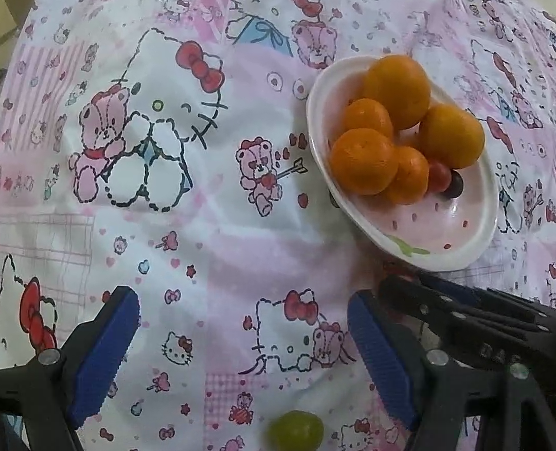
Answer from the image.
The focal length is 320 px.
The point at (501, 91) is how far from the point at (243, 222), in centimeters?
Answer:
39.5 centimeters.
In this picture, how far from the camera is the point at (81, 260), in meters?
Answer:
0.154 meters.
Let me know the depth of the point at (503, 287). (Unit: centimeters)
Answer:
23.6 centimeters.
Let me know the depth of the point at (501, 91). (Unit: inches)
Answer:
12.7 inches.
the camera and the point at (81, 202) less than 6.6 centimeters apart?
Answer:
No.
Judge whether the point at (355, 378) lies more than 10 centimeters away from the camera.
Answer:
Yes.
